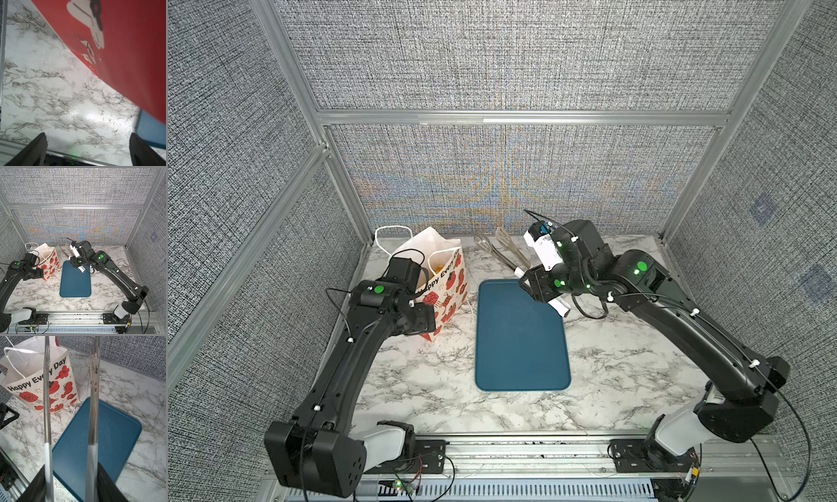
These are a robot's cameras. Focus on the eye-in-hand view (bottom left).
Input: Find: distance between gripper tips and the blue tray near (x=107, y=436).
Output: Around 34.9 cm
